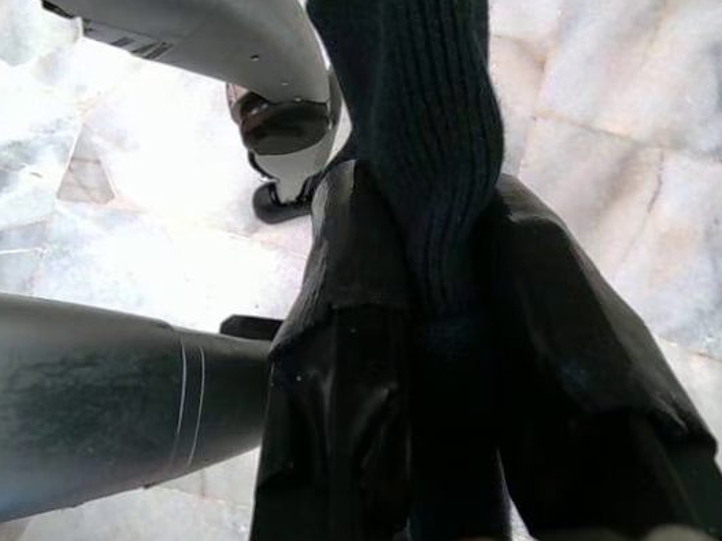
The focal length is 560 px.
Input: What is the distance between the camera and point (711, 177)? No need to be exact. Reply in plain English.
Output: Point (711, 177) has a depth from the camera of 0.74 m.
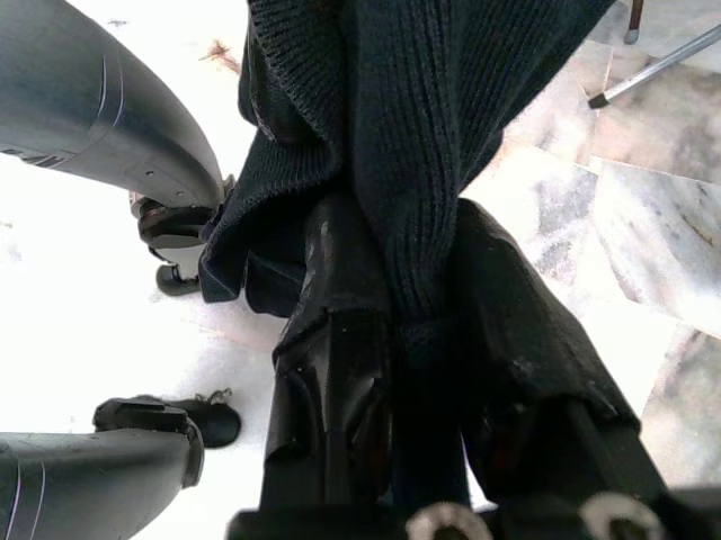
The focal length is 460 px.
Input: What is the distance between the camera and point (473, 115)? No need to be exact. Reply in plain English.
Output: Point (473, 115) has a depth from the camera of 0.06 m.
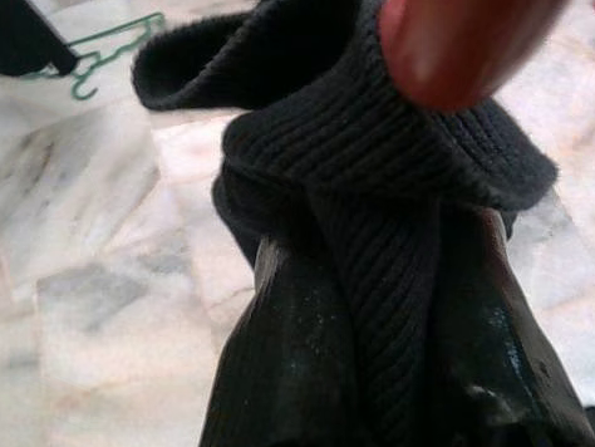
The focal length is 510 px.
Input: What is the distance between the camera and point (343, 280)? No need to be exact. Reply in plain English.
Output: Point (343, 280) has a depth from the camera of 0.06 m.
